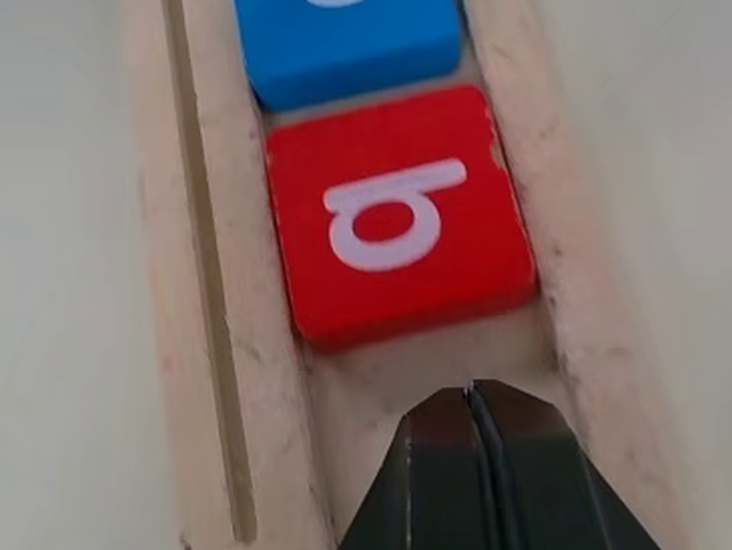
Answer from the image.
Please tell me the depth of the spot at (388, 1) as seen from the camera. 12 centimeters from the camera.
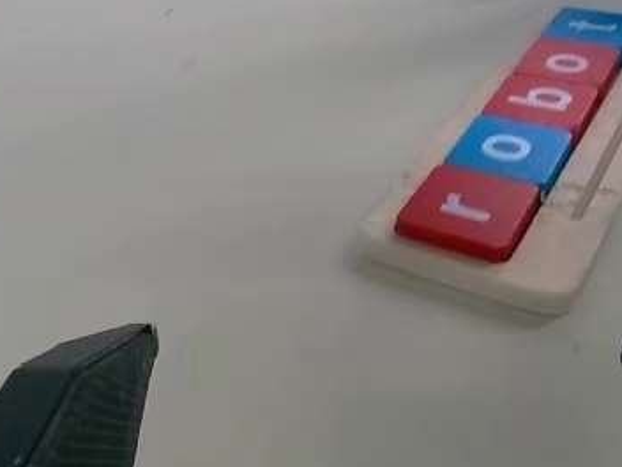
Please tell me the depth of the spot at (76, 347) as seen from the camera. 9 centimeters from the camera.
